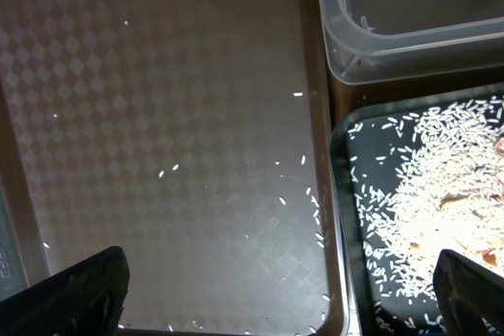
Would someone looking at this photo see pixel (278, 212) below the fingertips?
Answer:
no
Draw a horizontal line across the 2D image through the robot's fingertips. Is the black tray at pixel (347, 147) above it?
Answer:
yes
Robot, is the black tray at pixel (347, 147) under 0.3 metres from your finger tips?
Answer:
yes
